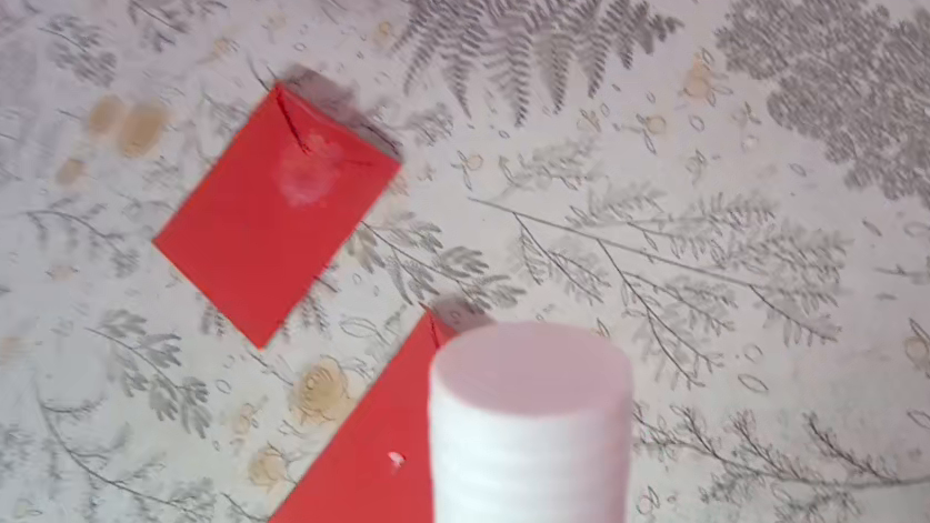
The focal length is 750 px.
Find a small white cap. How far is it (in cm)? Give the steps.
Location: (529, 386)
Edge pixels: (432, 479), (628, 479)
Size in the image = 628 − 432 = 196 px
True size ≈ 1.9 cm
Distance from the camera = focal length × true size ÷ size in the image = 750 × 1.9 ÷ 196 = 7.3 cm
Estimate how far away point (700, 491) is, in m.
0.275
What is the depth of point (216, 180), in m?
0.419
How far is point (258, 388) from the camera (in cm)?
35.9
